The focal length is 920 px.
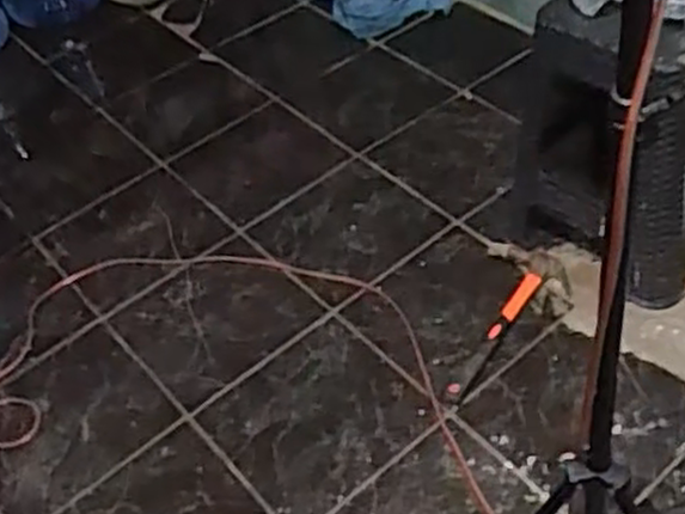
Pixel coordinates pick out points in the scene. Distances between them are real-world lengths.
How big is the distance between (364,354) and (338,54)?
969mm

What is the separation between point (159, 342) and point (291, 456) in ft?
1.198

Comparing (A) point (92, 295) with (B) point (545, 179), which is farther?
(A) point (92, 295)

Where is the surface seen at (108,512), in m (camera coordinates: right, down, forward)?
(-0.358, 0.392, 1.475)

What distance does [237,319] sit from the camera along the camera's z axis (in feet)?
5.548

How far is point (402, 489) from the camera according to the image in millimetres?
1405

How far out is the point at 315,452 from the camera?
146.5cm

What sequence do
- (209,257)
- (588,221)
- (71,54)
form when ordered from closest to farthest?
1. (588,221)
2. (209,257)
3. (71,54)

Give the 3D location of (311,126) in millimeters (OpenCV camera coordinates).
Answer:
(-71, -304, 2133)

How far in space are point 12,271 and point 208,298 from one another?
40.9 cm

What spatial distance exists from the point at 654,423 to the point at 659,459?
0.210 feet

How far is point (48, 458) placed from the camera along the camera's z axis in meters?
1.554

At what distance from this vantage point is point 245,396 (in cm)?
158.3

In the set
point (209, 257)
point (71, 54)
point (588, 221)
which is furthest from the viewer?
point (71, 54)

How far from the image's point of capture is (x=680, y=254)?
4.850 feet

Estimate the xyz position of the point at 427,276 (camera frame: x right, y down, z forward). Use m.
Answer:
(0.158, 0.036, 1.699)

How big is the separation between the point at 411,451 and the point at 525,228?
0.487 metres

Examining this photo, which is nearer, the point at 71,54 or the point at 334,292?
the point at 334,292

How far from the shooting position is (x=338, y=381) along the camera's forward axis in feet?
5.038

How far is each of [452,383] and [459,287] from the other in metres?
0.223

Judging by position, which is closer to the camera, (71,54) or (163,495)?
(163,495)

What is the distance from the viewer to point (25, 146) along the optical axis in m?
2.433

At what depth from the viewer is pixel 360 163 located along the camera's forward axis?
6.318ft
